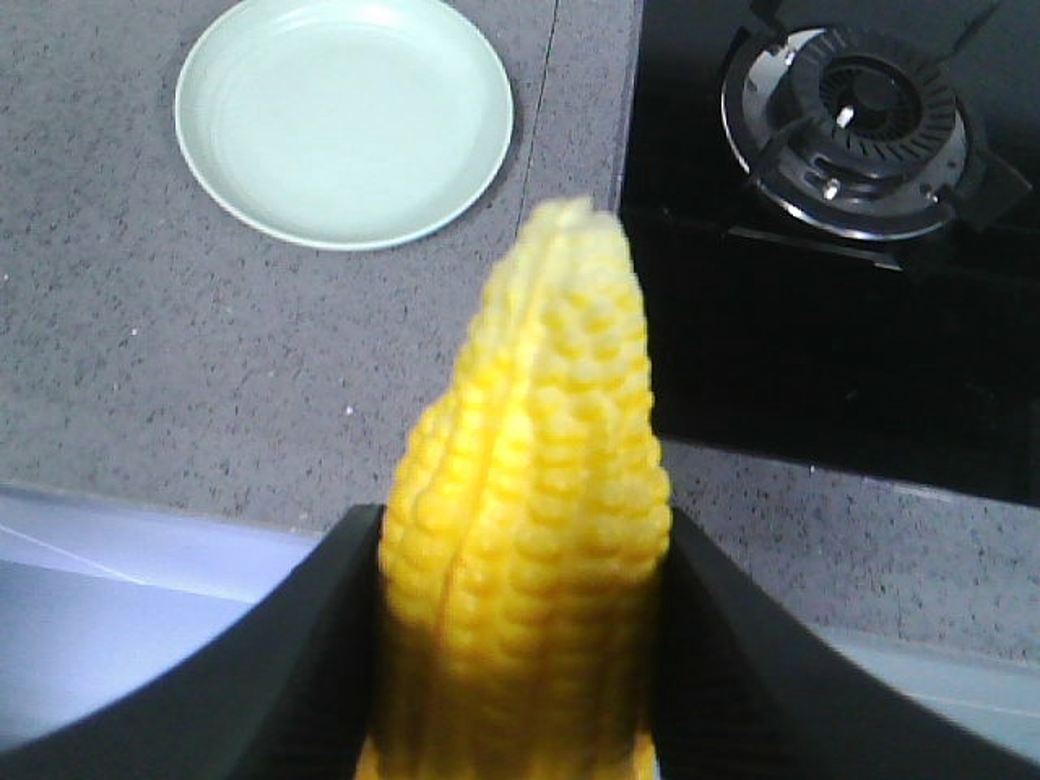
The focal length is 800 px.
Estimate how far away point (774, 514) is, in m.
0.413
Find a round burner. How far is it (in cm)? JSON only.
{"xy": [847, 125], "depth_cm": 50.9}
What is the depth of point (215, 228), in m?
0.455
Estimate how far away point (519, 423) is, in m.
0.094
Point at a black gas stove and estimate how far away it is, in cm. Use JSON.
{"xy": [832, 203], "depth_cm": 50.2}
